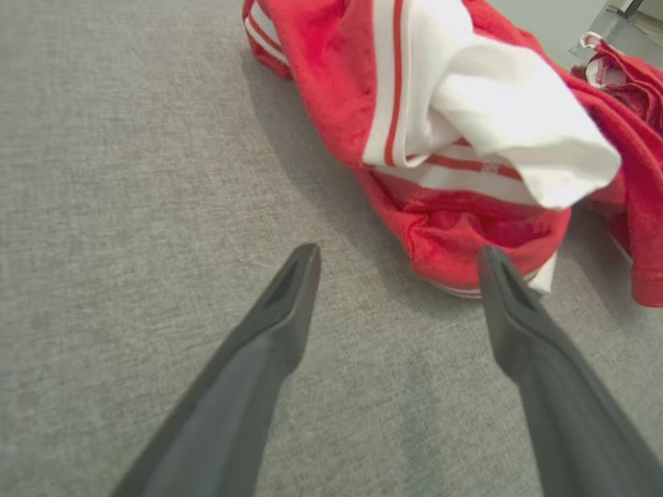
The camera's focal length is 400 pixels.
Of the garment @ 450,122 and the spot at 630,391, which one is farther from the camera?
The spot at 630,391

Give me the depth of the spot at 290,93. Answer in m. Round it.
0.19 m

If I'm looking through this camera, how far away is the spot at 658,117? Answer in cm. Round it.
30 cm

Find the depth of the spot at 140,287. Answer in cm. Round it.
12 cm

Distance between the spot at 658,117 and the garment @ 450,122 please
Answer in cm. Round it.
32 cm

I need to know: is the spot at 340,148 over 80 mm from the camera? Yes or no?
Yes

